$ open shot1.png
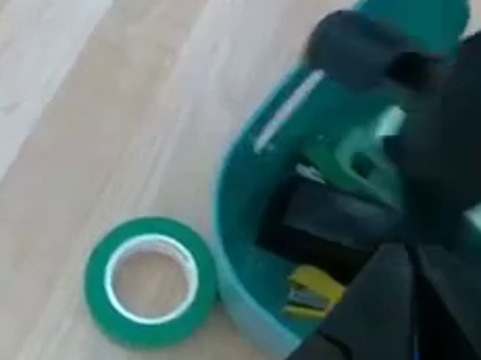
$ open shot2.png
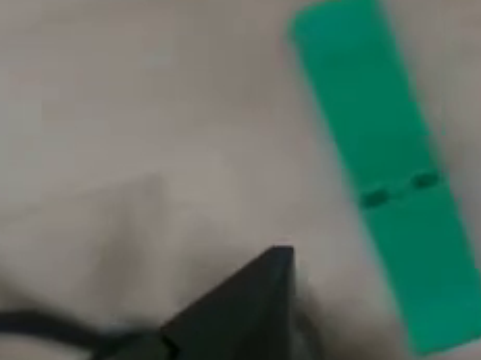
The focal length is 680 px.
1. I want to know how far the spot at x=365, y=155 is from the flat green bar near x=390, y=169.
0.6 centimetres
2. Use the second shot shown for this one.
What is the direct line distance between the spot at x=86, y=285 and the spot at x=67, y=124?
3.9 centimetres
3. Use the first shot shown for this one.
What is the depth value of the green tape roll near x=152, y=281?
35.6 centimetres
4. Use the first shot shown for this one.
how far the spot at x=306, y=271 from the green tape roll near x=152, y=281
7.8 centimetres
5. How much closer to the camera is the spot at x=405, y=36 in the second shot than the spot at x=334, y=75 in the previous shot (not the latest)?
11.4 centimetres
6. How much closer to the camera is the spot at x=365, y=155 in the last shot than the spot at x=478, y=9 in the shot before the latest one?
33.3 centimetres
